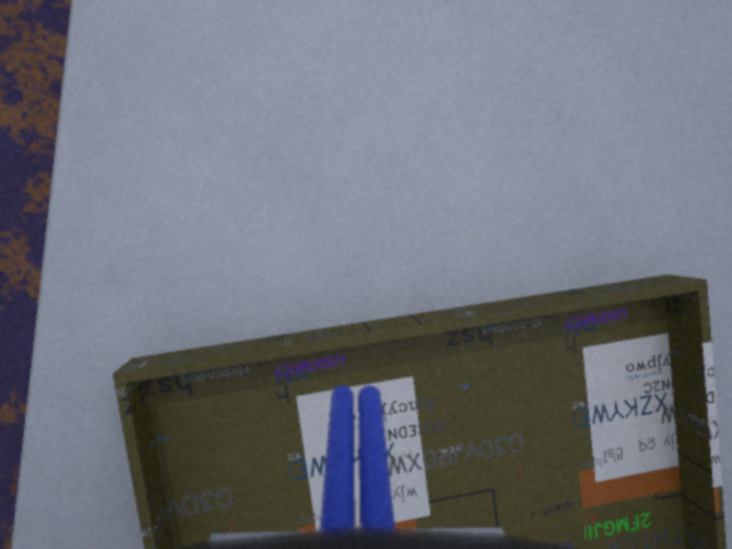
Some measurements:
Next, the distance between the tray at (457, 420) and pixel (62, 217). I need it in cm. 22.2
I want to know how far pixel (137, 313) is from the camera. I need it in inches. 10.5
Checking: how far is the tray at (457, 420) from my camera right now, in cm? 29.0
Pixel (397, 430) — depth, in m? 0.286
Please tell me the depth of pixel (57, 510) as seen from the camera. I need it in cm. 27.1
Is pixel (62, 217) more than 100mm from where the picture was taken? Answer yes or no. Yes
